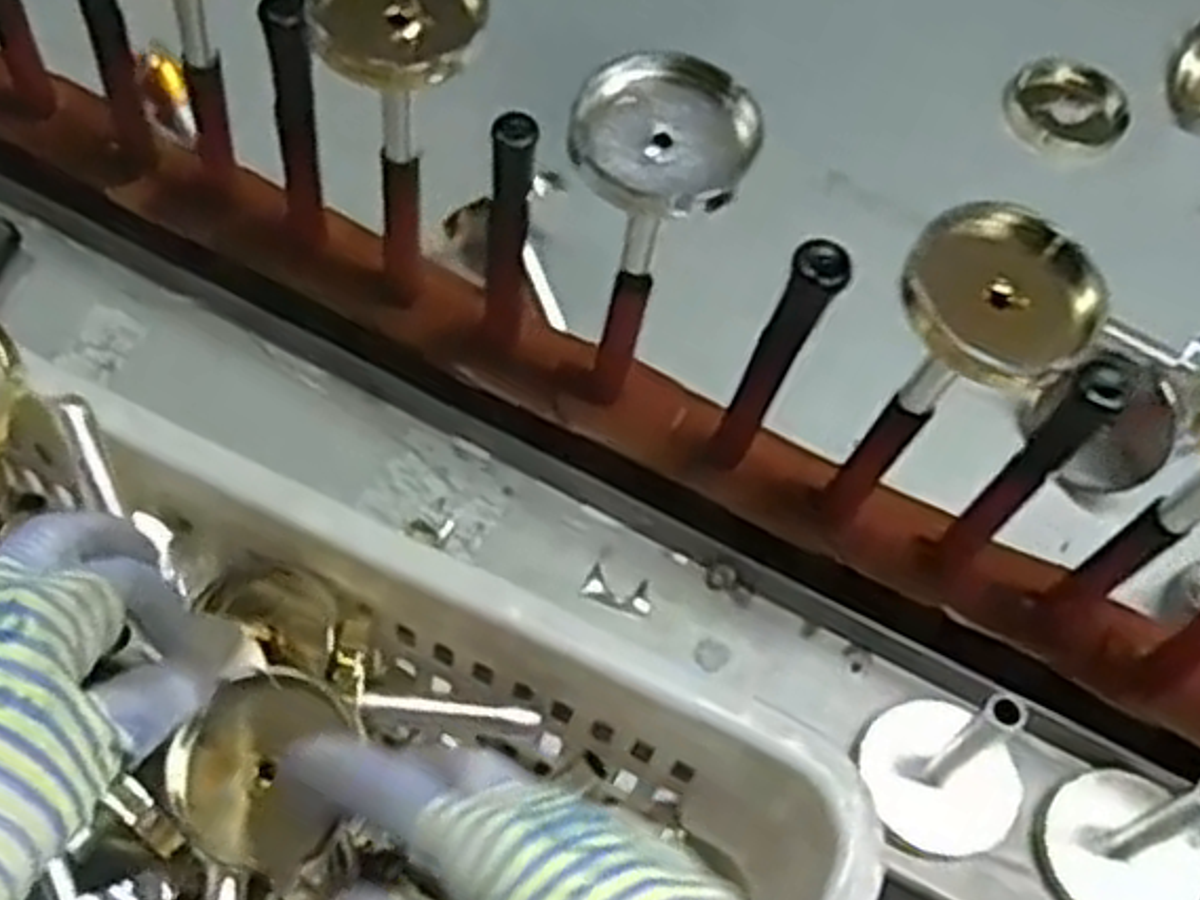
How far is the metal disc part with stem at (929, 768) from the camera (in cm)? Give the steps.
Edges: (857, 774), (1020, 774)
Physical span ≈ 6.3 cm
Apparent span = 1020 - 857 = 163 px
Focal length ≈ 1310 px
Depth = focal length × physical span / apparent span = 1310 × 6.3 / 163 = 50.6 cm
